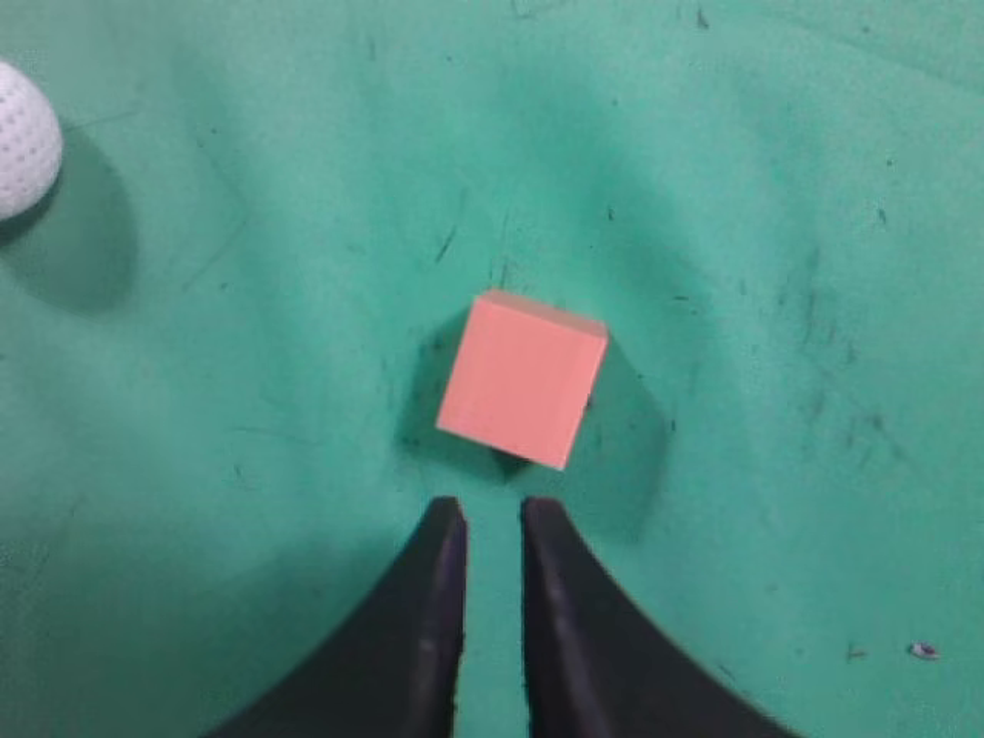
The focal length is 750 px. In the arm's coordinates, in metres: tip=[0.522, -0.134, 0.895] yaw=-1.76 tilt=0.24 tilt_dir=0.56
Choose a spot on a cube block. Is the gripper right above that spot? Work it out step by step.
Cube block: at (521, 377)
Spot straight below the gripper: (517, 407)
Error right in the picture ≈ 0.001 m
Error up in the picture ≈ 0.006 m
Picture right, in the arm's axes = (cos(yaw), sin(yaw)) = (cos(-1.76), sin(-1.76)) = (-0.188, -0.982)
Picture up, in the arm's axes = (-sin(yaw), cos(yaw)) = (0.982, -0.188)
Move = error right × picture right + error up × picture up = 0.001 × (-0.188, -0.982) + 0.006 × (0.982, -0.188) = (0.006, -0.002) m
Target = tip + move = (0.522, -0.134) + (0.006, -0.002) = (0.528, -0.136) m
Distance to move = √(0.006² + (-0.002)²) = 0.006 m
Lined up (within 0.02 m)? 0.006 < 0.02, so yes
